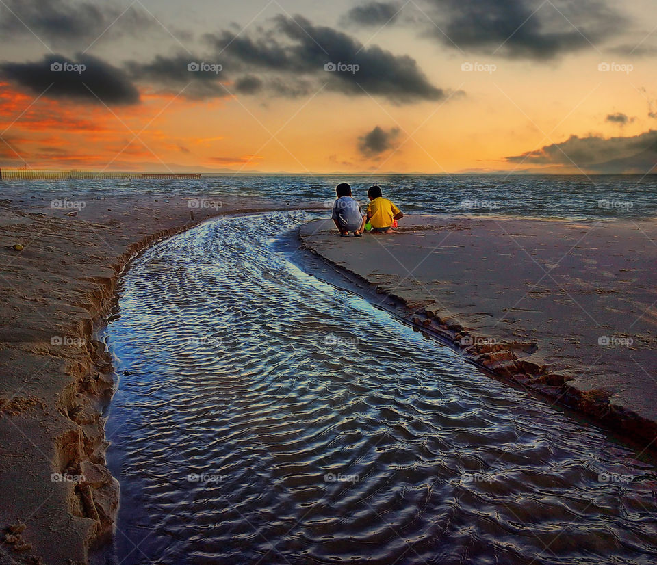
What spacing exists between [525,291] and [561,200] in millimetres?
27617

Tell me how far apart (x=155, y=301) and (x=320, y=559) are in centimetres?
629

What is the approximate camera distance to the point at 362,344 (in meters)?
5.80

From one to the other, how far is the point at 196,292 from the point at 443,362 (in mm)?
4961

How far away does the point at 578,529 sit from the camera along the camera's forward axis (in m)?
2.73

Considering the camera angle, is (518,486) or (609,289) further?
(609,289)

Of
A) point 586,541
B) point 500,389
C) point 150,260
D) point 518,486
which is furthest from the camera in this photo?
point 150,260

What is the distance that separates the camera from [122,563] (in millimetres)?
2504

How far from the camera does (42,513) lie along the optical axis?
2.61 m

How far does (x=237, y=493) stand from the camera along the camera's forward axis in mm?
3100

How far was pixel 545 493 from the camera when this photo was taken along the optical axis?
3062 mm

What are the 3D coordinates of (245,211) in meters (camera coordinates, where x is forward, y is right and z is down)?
(25.95, -4.68, -4.02)

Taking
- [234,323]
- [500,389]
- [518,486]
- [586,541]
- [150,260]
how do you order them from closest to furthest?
[586,541] → [518,486] → [500,389] → [234,323] → [150,260]

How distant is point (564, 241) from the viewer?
41.5 feet

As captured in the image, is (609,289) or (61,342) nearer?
(61,342)

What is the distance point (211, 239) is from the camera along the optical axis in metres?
15.4

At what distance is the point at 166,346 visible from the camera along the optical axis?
19.1 feet

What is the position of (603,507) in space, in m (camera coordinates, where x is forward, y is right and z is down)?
(2.91, 1.74, 1.42)

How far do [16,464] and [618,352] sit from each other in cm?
550

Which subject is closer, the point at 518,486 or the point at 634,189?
the point at 518,486

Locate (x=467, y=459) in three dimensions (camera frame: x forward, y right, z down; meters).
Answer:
(3.43, 1.03, 1.32)

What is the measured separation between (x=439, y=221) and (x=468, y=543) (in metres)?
16.8

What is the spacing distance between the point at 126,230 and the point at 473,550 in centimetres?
1515
